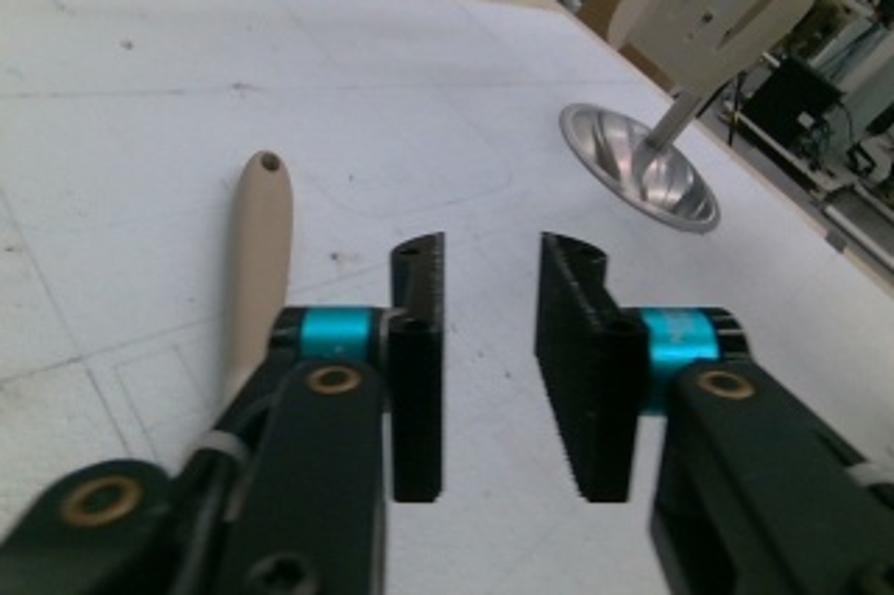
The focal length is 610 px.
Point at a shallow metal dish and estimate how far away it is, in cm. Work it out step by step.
Position in the image: (652, 177)
Endpoints: (565, 109), (716, 225)
Size in the image = sqrt((716 - 565)^2 + (225 - 109)^2) = 190 px
Physical size: about 14.6 cm
Distance from the camera = focal length * physical size / size in the image = 610 * 14.6 / 190 = 46.9 cm
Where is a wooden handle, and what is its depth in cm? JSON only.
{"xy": [261, 213], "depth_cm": 23.4}
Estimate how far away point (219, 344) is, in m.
0.20
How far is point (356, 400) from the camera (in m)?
0.07
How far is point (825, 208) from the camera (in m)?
2.62
